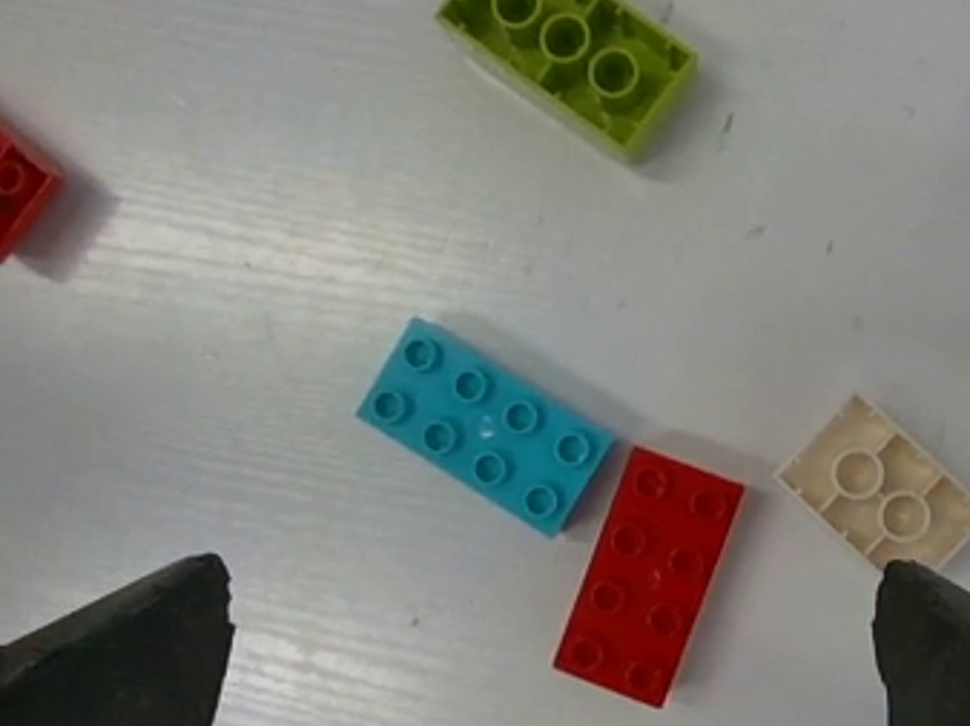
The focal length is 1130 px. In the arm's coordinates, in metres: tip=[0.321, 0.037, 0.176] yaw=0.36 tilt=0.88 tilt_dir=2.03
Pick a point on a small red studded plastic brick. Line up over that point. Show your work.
Small red studded plastic brick: pixel (670, 520)
Spot straight below the gripper: (642, 515)
Gap right in the image ≈ 0.007 m
Gap up in the image ≈ -0.002 m
Image right, in the arm's axes = (cos(yaw), sin(yaw)) = (cos(0.36), sin(0.36)) = (0.936, 0.352)
Image up, in the arm's axes = (-sin(yaw), cos(yaw)) = (-0.352, 0.936)
Move = gap right × image right + gap up × image up = 0.007 × (0.936, 0.352) + (-0.002) × (-0.352, 0.936) = (0.007, 0.001) m
Goal = tip + move = (0.321, 0.037) + (0.007, 0.001) = (0.328, 0.038) m
Length of the move = √(0.007² + 0.001²) = 0.007 m
Lined up to begin with (within 0.02 m)? 0.007 < 0.02, so yes
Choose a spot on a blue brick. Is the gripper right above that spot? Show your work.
Blue brick: pixel (472, 420)
Spot straight below the gripper: (642, 515)
Gap right in the image ≈ -0.045 m
Gap up in the image ≈ 0.025 m
Image right, in the arm's axes = (cos(yaw), sin(yaw)) = (cos(0.36), sin(0.36)) = (0.936, 0.352)
Image up, in the arm's axes = (-sin(yaw), cos(yaw)) = (-0.352, 0.936)
Move = gap right × image right + gap up × image up = -0.045 × (0.936, 0.352) + 0.025 × (-0.352, 0.936) = (-0.051, 0.008) m
Goal = tip + move = (0.321, 0.037) + (-0.051, 0.008) = (0.270, 0.045) m
Length of the move = √((-0.051)² + 0.008²) = 0.052 m
Lined up (within 0.02 m)? 0.052 ≥ 0.02, so no
